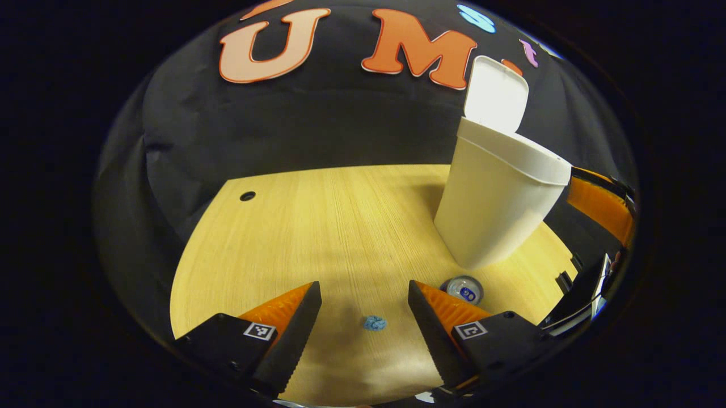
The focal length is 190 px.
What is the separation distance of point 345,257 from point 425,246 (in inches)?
6.49

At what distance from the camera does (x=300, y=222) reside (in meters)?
0.39

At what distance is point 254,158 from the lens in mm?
536

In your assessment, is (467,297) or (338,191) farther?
(338,191)

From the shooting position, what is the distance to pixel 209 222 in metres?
0.36

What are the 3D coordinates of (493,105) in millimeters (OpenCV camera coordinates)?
(313, -277, 283)

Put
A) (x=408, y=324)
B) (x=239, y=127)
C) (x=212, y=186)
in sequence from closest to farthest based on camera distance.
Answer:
(x=408, y=324), (x=239, y=127), (x=212, y=186)

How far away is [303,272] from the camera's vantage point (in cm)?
28.3

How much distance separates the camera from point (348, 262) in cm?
31.1

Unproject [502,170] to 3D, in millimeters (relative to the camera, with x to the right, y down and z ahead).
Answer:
(196, -58, 196)

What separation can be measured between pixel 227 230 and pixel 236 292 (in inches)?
7.60

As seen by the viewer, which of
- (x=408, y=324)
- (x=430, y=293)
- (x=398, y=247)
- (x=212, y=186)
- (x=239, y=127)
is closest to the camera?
(x=430, y=293)

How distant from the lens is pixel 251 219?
0.39m

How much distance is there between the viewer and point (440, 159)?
688 millimetres

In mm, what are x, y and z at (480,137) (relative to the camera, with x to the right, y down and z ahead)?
(187, -125, 227)

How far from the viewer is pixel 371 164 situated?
2.155 ft

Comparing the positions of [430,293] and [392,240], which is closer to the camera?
[430,293]

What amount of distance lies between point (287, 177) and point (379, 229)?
387mm

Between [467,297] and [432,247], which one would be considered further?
[432,247]

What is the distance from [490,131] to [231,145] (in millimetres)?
698

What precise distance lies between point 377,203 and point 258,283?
350 mm

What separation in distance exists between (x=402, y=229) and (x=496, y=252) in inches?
8.28

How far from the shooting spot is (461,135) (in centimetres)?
27.6
